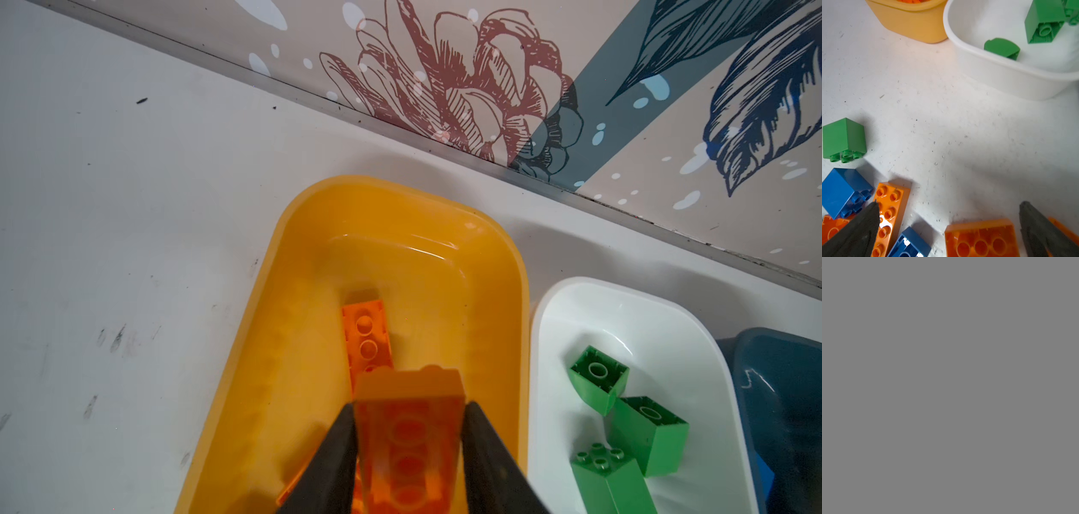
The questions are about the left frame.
Operator: How much lateral travel brings the tool tip in line with the yellow tub located at 285,286, in cm? Digits only. Use signs: + is left.
Robot: 7.7
Operator: What's the along-axis gap between the gripper tips and the yellow tub located at 285,286, in cm? Digits only.
Robot: 9.6
